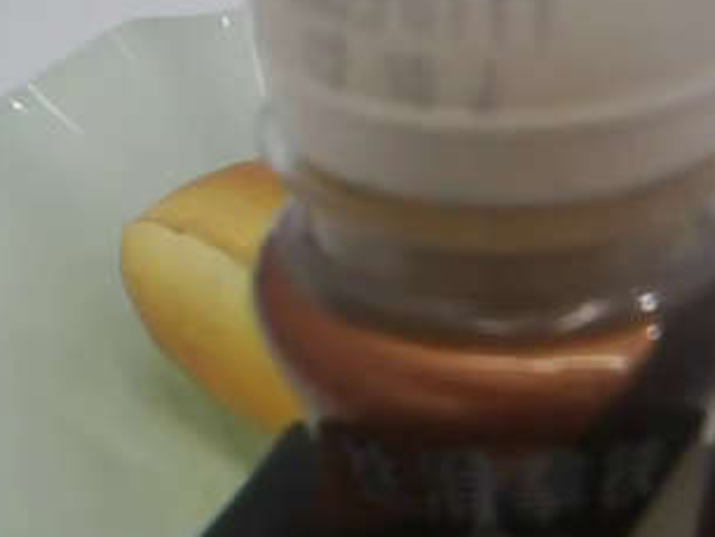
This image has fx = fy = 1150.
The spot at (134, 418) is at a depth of 10.6 inches.
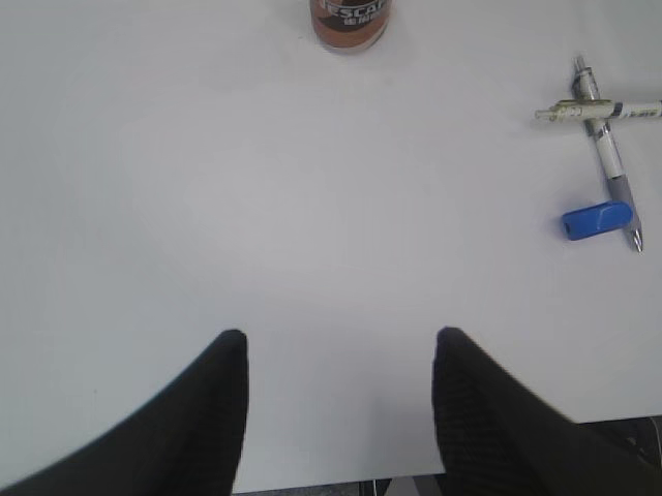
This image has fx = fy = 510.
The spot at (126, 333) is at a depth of 14.5 inches.
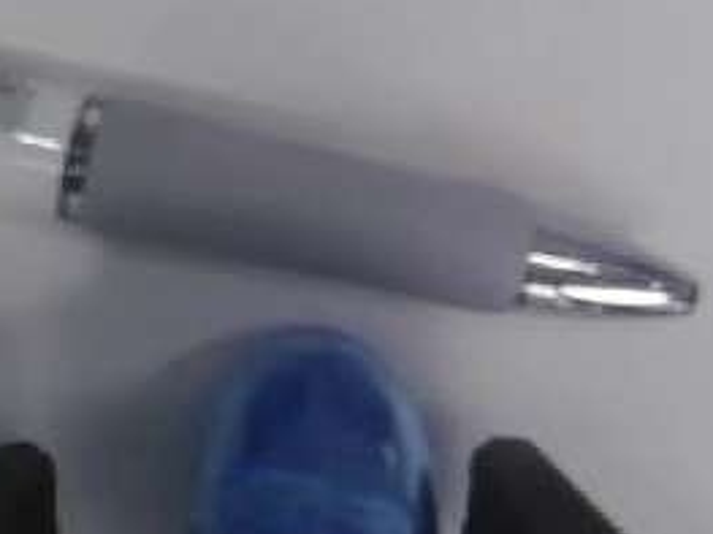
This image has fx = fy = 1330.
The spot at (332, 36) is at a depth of 4.6 inches.
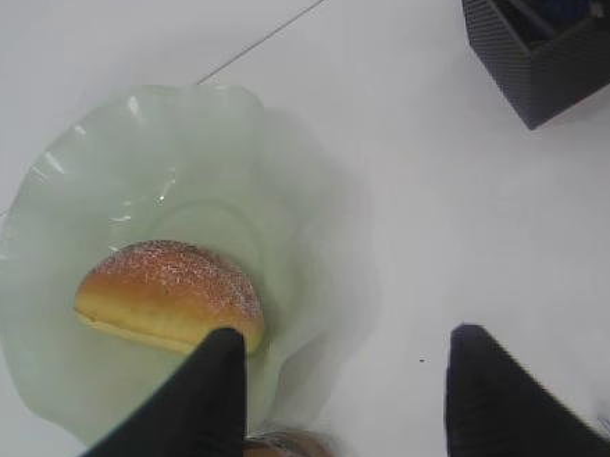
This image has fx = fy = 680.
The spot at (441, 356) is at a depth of 15.3 inches.
